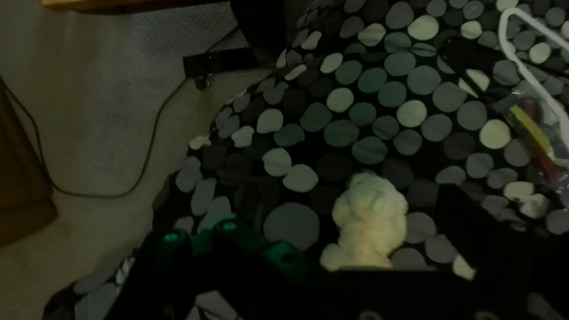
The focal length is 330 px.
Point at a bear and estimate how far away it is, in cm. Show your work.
Position in the image: (371, 222)
Edges: (332, 217), (406, 235)
Size in the image = √((406 − 332)² + (235 − 217)²) = 76 px
Physical size ≈ 10.7 cm
Distance = focal length × physical size ÷ size in the image = 330 × 10.7 ÷ 76 = 46.5 cm
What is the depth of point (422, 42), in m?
0.506
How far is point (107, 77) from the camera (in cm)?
128.0
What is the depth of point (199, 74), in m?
1.177
